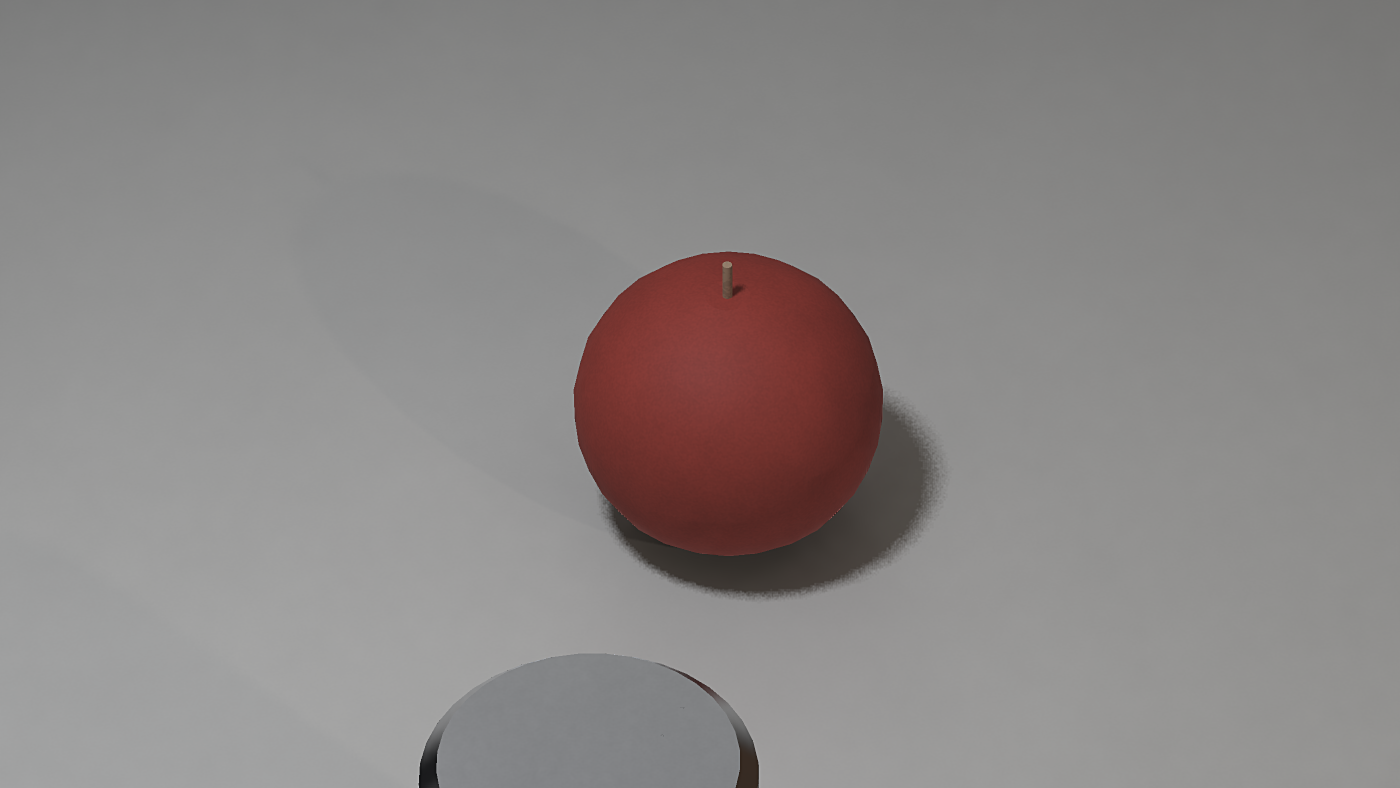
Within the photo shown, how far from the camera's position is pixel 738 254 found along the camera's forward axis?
4.117ft

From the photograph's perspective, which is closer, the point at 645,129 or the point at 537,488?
the point at 537,488

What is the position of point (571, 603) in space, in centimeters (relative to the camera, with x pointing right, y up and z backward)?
(-3.3, -5.4, -125.6)

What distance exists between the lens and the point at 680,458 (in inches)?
48.15

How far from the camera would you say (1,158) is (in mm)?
1395

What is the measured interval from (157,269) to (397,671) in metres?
0.175

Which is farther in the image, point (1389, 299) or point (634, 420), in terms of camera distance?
point (1389, 299)

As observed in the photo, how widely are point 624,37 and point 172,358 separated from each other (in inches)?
7.32

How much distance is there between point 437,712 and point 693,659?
0.219ft

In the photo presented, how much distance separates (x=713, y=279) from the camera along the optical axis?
48.79 inches

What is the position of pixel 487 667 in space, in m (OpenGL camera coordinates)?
(-0.054, -0.069, -1.239)

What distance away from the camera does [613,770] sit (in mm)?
1060

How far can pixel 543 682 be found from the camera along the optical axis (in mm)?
1080

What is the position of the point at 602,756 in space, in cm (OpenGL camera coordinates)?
(-2.1, -7.9, -106.3)

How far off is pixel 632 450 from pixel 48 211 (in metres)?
0.231

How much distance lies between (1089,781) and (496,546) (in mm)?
172

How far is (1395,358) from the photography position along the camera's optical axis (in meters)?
1.324

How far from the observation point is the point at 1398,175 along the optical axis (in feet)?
4.537

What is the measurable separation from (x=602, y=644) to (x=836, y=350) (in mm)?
96

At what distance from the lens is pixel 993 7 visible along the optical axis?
1.443m
